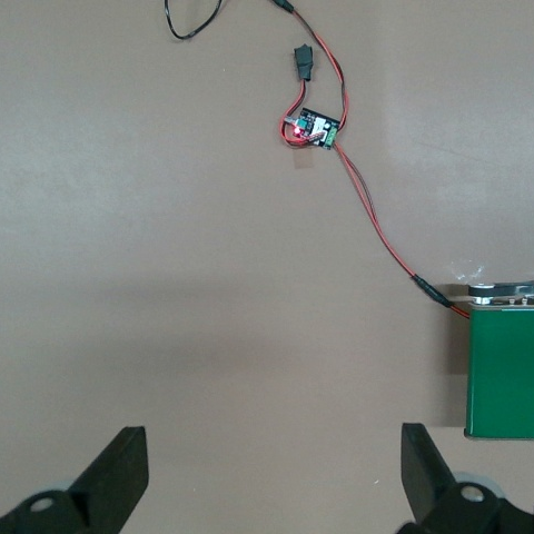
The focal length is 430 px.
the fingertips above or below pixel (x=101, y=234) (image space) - Below.
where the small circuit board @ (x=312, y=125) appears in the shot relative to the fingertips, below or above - Above.
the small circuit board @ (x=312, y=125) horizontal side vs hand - Right.
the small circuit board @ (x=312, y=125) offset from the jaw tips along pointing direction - 37 cm.
